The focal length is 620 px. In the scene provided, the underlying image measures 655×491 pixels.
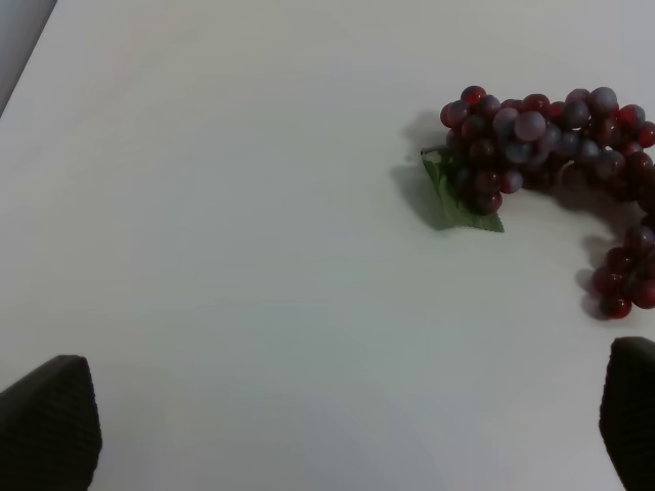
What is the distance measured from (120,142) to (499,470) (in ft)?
1.12

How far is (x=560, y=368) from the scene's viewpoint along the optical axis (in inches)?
15.26

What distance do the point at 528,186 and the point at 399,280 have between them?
0.13 metres

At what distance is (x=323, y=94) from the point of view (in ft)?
1.65

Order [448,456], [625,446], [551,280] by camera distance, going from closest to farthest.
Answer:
[625,446], [448,456], [551,280]

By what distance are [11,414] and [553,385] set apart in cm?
34.6

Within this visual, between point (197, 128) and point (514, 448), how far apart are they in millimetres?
314

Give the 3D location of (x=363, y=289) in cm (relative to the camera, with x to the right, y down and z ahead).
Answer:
(2.2, 2.8, 41.0)

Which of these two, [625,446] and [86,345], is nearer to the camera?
[625,446]

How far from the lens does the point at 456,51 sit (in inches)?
21.20

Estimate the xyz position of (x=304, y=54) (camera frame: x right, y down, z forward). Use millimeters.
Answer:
(-22, -162, 527)

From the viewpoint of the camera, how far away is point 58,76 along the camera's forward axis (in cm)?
49.8

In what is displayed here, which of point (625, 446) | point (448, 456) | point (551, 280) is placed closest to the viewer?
point (625, 446)

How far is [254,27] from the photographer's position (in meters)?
0.54

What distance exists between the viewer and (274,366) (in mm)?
379

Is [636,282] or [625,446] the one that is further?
[636,282]

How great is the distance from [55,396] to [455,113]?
1.286 ft

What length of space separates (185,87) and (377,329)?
25.3cm

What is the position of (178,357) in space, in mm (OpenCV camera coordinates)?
(-92, 67, 379)

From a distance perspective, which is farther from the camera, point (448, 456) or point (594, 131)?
point (594, 131)

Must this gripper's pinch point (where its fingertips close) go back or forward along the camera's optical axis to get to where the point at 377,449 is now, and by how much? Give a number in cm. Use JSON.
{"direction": "forward", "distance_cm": 23.5}

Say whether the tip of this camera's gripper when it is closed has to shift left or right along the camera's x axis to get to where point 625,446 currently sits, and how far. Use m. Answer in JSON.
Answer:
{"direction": "right", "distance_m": 0.049}

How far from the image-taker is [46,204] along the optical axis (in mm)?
433

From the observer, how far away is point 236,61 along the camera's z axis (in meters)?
0.52

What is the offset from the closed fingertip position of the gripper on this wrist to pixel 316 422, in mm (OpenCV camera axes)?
(-12, 74, 242)

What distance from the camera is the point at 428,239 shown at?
43.5 centimetres

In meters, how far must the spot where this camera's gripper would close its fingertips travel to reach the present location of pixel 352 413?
0.26
